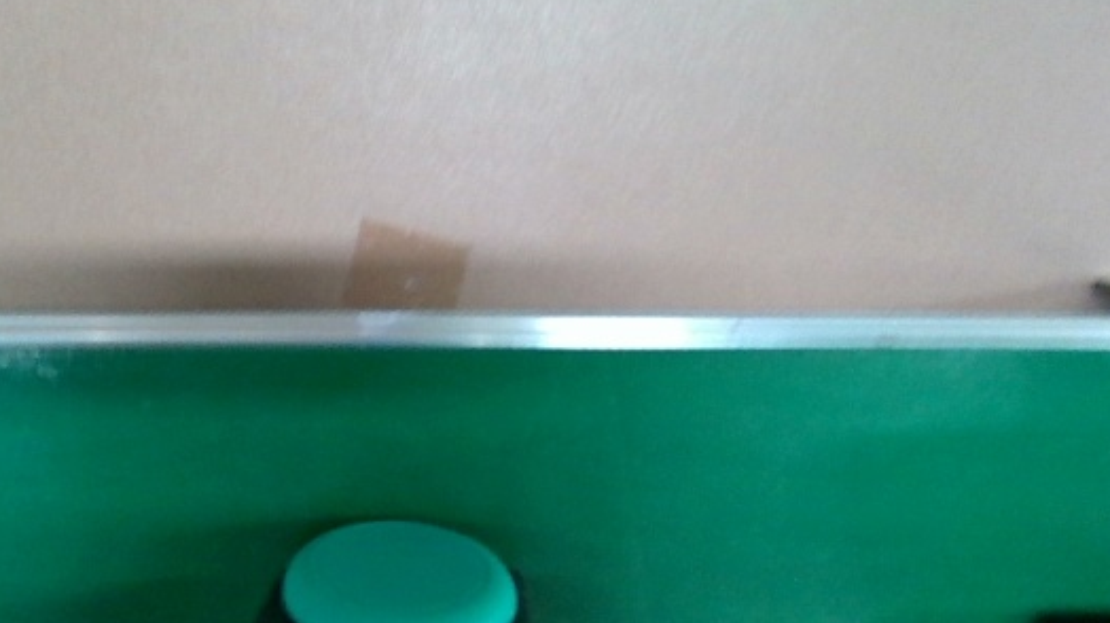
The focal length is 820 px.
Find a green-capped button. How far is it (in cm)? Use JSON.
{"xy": [382, 592], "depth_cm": 13.3}
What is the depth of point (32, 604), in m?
0.16
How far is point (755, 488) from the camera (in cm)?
15.9
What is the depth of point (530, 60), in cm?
20.6
